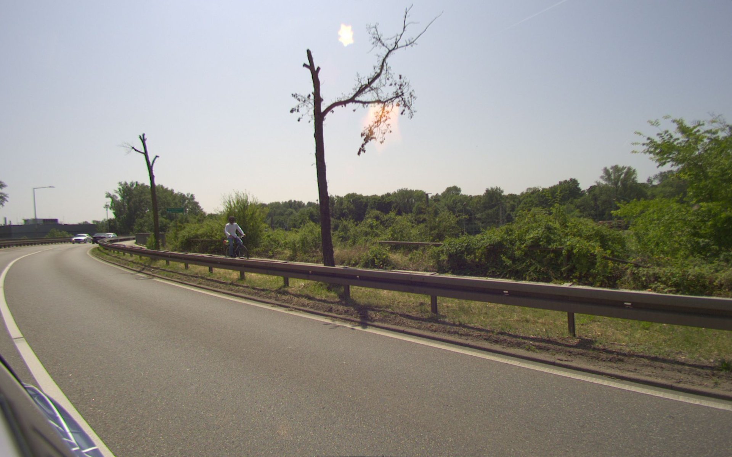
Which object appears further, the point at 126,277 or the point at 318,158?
the point at 126,277

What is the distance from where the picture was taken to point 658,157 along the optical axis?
9251 mm

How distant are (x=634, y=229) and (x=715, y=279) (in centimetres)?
253

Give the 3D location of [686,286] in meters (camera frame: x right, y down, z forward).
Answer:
(5.85, 1.04, 6.81)

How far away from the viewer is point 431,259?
10.3m

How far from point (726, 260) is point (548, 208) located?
12.0 feet

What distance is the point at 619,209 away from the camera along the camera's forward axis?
9.49m

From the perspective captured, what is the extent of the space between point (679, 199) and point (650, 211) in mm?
572

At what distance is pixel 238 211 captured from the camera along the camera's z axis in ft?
60.1

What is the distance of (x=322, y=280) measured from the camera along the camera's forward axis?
7.32 m

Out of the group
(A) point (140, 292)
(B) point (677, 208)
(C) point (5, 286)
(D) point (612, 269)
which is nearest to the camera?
(D) point (612, 269)

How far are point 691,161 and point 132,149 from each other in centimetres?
1895

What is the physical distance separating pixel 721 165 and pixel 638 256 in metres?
2.41

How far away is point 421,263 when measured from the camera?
11.0 meters

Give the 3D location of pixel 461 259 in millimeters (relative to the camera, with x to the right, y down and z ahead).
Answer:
(2620, 827, 9882)

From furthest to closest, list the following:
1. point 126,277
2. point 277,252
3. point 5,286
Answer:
point 277,252, point 126,277, point 5,286

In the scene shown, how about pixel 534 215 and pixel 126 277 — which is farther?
pixel 126 277

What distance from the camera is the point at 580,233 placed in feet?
28.2

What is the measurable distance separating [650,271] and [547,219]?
275 cm

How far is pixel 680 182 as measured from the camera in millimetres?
10813

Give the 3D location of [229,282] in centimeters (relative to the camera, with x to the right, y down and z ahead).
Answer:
(-348, 142, 1010)

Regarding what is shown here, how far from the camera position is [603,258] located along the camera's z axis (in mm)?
7643

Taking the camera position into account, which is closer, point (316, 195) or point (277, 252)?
point (316, 195)
